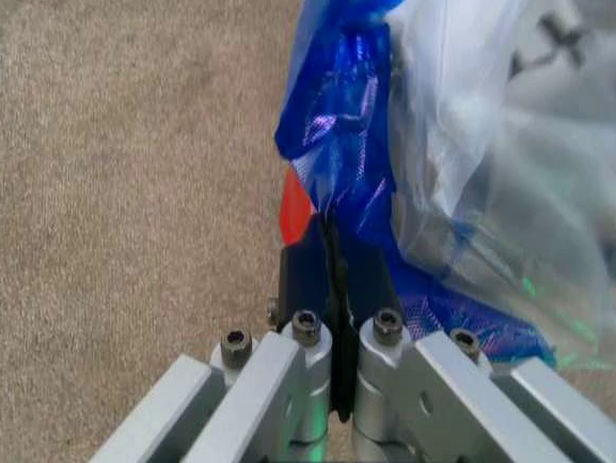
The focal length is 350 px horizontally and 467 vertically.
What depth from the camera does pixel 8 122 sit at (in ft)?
1.08

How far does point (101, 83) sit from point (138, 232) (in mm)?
134

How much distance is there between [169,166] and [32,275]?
141mm

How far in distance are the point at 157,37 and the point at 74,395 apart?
29.3 centimetres

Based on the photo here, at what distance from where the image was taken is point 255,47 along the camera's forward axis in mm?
427

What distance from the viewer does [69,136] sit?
340 mm

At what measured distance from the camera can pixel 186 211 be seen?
1.151ft

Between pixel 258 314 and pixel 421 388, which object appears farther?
pixel 258 314

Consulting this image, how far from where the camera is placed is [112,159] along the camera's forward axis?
0.35m

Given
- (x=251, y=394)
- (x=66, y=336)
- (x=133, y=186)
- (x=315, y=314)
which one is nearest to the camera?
(x=251, y=394)

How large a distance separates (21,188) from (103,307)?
0.381 ft

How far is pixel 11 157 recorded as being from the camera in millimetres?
320

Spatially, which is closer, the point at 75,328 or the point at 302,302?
the point at 302,302

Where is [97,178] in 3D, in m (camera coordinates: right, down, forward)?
(-0.208, -0.040, 0.337)

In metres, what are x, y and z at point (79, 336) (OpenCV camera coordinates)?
(-0.199, 0.069, 0.296)

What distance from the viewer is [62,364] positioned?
0.941 feet

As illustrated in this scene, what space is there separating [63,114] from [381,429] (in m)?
0.39

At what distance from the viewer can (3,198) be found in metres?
0.31

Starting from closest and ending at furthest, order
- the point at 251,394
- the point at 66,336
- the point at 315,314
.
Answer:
the point at 251,394
the point at 315,314
the point at 66,336

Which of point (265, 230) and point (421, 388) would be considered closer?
point (421, 388)

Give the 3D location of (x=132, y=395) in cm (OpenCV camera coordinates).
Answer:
(-15.1, 10.6, 29.5)

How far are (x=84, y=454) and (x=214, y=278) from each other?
0.15 metres

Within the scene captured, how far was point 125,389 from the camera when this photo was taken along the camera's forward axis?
0.967 feet
